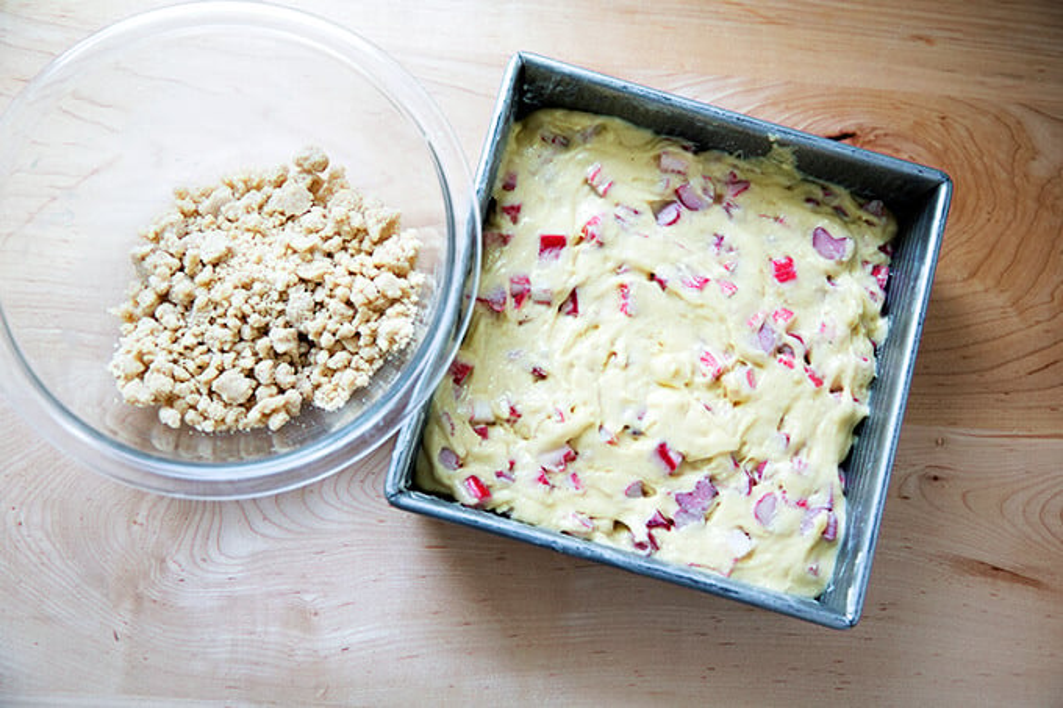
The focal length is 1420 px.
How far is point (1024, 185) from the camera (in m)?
0.771
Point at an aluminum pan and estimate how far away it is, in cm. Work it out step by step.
Position in the image: (896, 354)
Endpoints: (676, 96), (826, 625)
Apparent size = √((826 - 676)² + (625 - 96)²) = 550 px
Physical size ≈ 27.2 cm
Distance = focal length × physical size / apparent size = 1420 × 27.2 / 550 = 70.2 cm
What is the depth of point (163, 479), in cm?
68.7
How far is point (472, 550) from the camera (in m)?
0.751
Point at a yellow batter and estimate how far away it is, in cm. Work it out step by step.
Position in the image: (666, 349)
Endpoints: (535, 114), (798, 593)
Apparent size = √((798 - 535)² + (593 - 114)²) = 546 px
Physical size ≈ 27.2 cm
Distance = focal length × physical size / apparent size = 1420 × 27.2 / 546 = 70.7 cm
